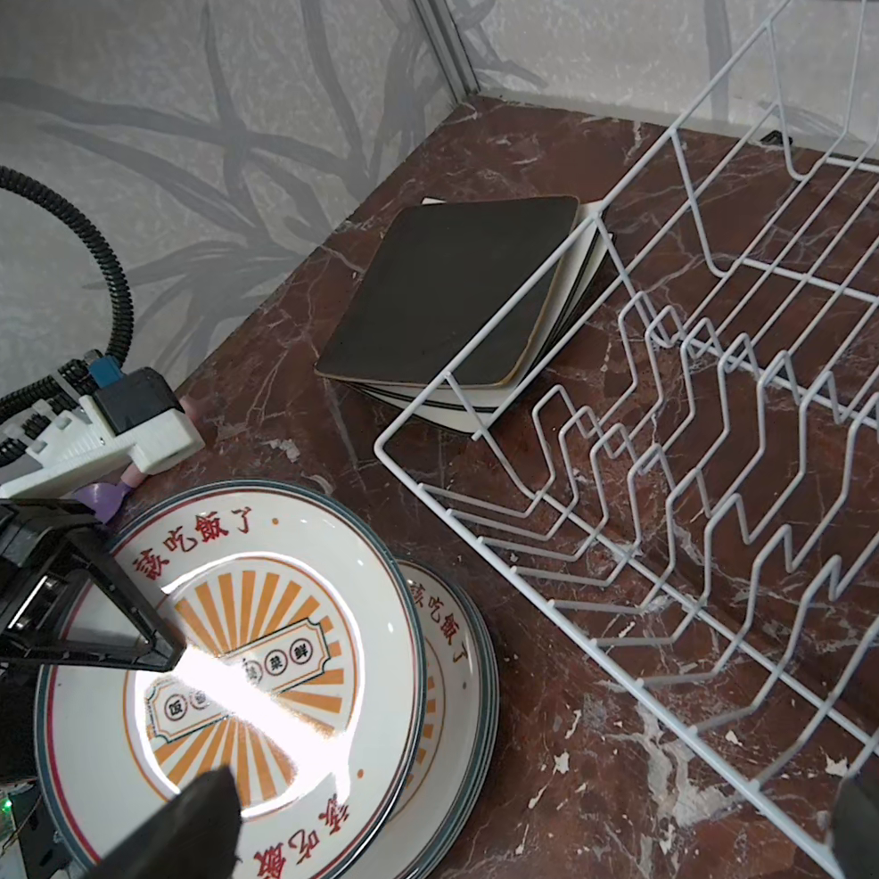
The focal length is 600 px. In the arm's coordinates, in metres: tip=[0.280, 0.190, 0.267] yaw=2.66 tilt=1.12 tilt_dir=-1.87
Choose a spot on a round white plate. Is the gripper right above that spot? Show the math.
Round white plate: pixel (278, 582)
Going straight down, the gripper lands at: (705, 873)
Offset right in the picture ~ -0.184 m
Offset up in the picture ~ 0.121 m
Picture right, in the arm's axes = (cos(yaw), sin(yaw)) = (cos(2.66), sin(2.66)) = (-0.886, 0.463)
Picture up, in the arm's axes = (-sin(yaw), cos(yaw)) = (-0.463, -0.886)
Move = offset right * picture right + offset up * picture up = -0.184 * (-0.886, 0.463) + 0.121 * (-0.463, -0.886) = (0.107, -0.192) m
New position = tip + move = (0.280, 0.190) + (0.107, -0.192) = (0.387, -0.002) m
Distance to move = sqrt(0.107**2 + (-0.192)**2) = 0.220 m
Lined up (within 0.02 m)? 0.220 >= 0.02, so no
